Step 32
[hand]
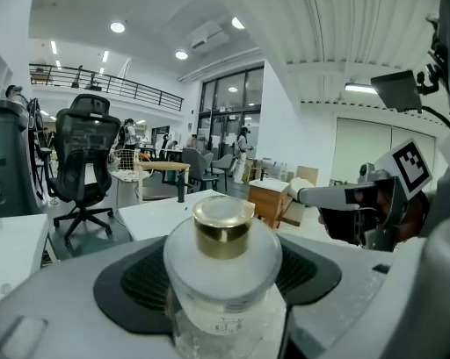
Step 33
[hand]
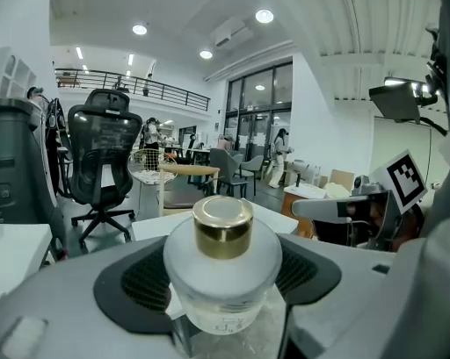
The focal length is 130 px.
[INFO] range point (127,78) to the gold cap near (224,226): 6.5 m
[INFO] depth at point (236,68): 4.7 m
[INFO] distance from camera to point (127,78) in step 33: 3.6 m
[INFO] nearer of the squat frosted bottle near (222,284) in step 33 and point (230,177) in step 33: The squat frosted bottle near (222,284) in step 33
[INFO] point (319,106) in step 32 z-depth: 3.0 m
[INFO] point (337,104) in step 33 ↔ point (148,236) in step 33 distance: 4.5 m
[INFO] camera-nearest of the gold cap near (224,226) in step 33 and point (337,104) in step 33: The gold cap near (224,226) in step 33
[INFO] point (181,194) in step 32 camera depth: 0.8 m
